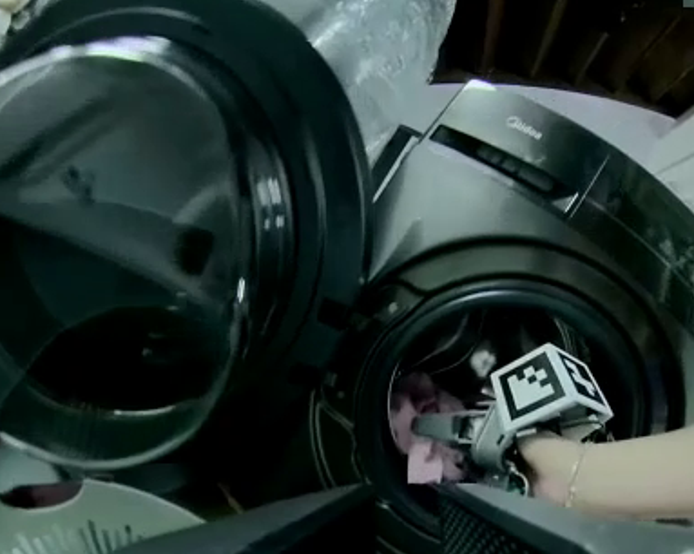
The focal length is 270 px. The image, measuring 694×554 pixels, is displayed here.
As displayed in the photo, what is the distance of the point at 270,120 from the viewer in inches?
8.10

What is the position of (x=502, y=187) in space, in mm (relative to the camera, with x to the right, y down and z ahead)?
(164, -107, 274)

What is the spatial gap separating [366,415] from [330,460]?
94 mm

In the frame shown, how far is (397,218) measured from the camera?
0.328 meters

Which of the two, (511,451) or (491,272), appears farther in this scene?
(491,272)

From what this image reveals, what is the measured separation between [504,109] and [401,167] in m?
0.148

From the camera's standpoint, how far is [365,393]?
33.0 centimetres

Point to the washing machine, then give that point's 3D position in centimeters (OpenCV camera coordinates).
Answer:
[602,229], at (26.0, -6.9, 21.9)

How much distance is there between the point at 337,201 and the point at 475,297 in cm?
17.6

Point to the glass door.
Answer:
(96,265)

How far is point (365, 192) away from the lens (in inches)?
10.08

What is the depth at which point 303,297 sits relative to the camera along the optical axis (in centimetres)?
26.0

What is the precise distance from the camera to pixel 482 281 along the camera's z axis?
0.281 metres

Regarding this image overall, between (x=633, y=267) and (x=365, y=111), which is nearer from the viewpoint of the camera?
(x=633, y=267)

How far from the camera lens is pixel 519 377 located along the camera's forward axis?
195 mm

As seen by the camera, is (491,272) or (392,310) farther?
(392,310)

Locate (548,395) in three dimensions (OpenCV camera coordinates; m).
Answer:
(0.156, 0.087, 0.162)

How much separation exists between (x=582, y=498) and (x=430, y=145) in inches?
15.63

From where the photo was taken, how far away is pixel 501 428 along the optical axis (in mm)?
177
